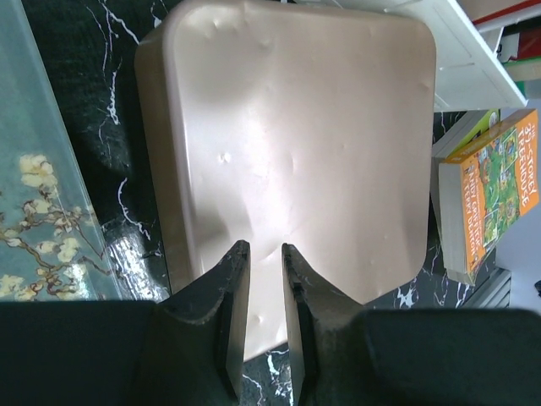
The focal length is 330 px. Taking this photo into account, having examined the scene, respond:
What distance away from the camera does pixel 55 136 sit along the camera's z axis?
15.3 cm

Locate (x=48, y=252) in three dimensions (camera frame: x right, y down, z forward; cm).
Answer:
(-11.4, 2.4, 16.6)

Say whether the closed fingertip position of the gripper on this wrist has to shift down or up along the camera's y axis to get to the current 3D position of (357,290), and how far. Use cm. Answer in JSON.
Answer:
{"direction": "down", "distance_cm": 3.6}

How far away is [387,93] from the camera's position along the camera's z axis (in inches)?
7.74

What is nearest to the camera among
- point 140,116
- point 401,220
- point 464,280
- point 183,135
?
point 183,135

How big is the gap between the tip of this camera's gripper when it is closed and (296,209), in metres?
0.036

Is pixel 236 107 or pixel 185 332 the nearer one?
pixel 185 332

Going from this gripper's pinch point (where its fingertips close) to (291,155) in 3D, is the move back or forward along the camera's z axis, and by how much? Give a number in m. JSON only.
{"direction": "forward", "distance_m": 0.019}

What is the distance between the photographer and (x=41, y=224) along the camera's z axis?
16.2 centimetres

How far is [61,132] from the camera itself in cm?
15.2

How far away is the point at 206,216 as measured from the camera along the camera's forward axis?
0.150 m

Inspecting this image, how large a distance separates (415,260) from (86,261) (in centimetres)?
22.0

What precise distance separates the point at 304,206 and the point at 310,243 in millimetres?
22

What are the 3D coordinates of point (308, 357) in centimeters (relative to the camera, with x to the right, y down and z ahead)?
(0.7, 2.8, 6.2)

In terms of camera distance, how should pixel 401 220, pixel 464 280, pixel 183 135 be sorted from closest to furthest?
pixel 183 135, pixel 401 220, pixel 464 280

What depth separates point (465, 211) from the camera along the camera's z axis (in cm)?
33.0

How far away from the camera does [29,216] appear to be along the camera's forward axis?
158 mm

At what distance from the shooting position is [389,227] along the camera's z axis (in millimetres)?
222

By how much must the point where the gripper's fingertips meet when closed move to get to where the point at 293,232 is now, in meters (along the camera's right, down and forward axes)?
(0.014, -0.005, 0.030)

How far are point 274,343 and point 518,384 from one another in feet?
0.557

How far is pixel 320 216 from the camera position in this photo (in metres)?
0.187

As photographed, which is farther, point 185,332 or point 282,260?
point 282,260

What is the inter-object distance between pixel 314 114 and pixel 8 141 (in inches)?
5.71

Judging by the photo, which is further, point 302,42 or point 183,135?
point 302,42

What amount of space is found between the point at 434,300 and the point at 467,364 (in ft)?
1.532

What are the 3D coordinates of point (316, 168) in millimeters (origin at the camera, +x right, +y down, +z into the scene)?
(24, -20, 179)

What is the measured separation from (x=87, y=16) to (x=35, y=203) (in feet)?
0.314
